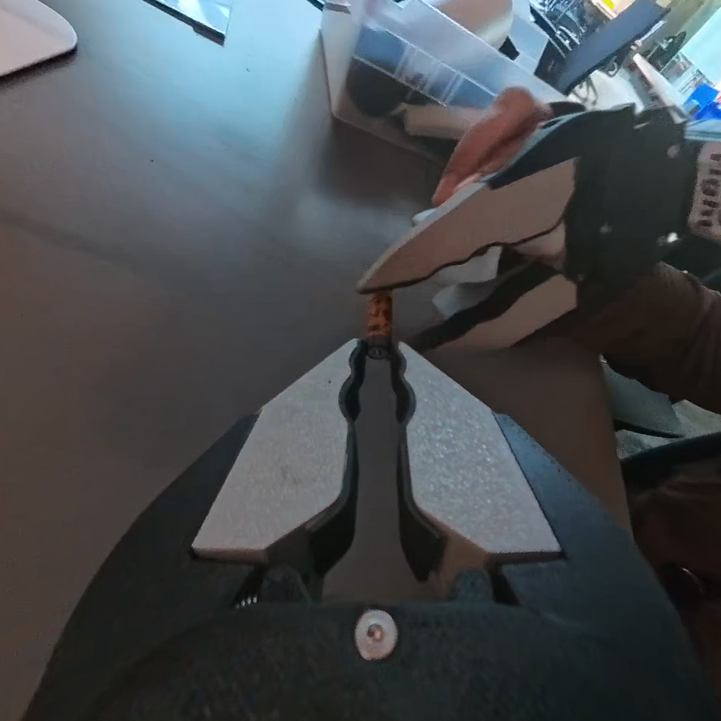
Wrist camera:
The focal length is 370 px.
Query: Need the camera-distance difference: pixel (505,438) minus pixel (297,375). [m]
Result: -0.11 m
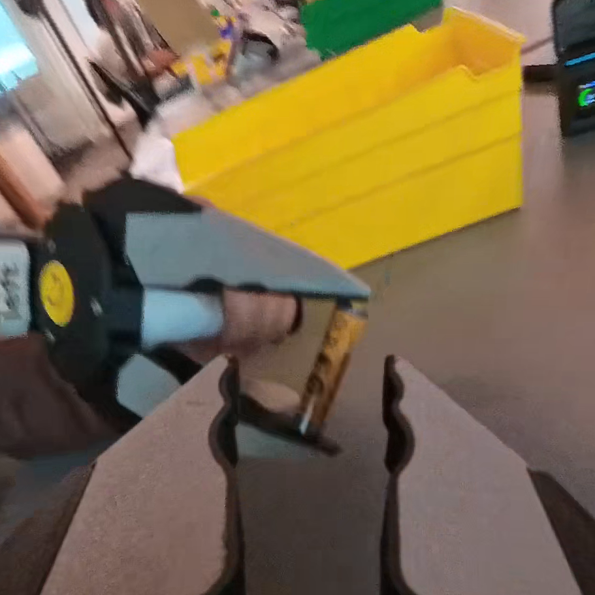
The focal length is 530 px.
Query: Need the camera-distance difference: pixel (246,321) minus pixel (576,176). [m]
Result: -0.15 m
